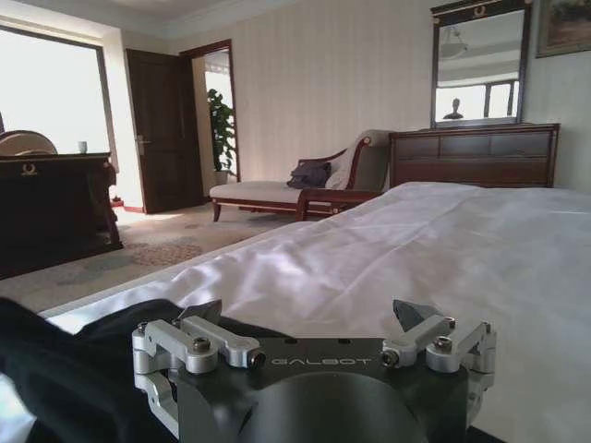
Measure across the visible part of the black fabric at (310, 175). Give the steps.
Actual size ≈ 36.3 cm
Endpoints: (292, 175), (329, 175)
Size in pixels = 329 − 292 = 37 px
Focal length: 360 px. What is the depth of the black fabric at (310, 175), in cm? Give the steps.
Depth = focal length × actual size ÷ size in pixels = 360 × 36.3 ÷ 37 = 353.2 cm
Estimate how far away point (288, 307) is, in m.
0.414
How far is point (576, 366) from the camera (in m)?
0.305
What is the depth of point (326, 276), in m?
0.486
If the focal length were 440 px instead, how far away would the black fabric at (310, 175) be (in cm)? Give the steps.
Depth = focal length × actual size ÷ size in pixels = 440 × 36.3 ÷ 37 = 431.7 cm
